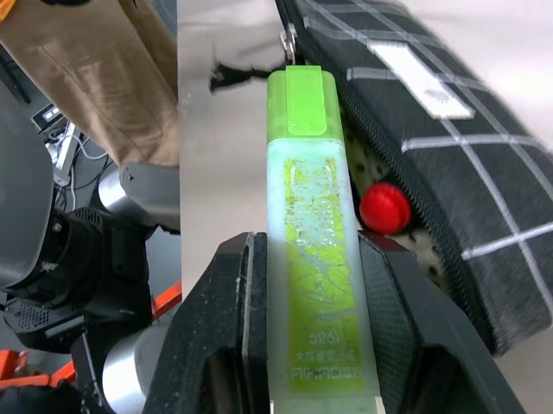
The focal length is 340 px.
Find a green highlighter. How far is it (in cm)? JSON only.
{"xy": [321, 366], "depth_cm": 7.1}
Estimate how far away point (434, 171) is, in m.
0.115
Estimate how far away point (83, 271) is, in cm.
30.7
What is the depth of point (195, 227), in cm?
23.2
